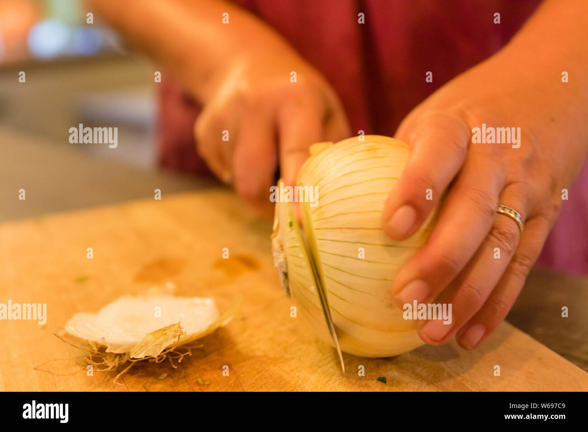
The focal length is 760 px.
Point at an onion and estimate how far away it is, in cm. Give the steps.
Pixel: (343, 241)
Endpoints: (343, 140), (357, 354)
Span in the image = sqrt((357 - 343)^2 + (354 - 140)^2) = 214 px
True span ≈ 10.0 cm
Distance = focal length * true span / span in the image = 760 * 10.0 / 214 = 35.5 cm
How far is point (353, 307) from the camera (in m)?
0.35
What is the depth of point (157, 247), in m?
0.52
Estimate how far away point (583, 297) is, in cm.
45.0
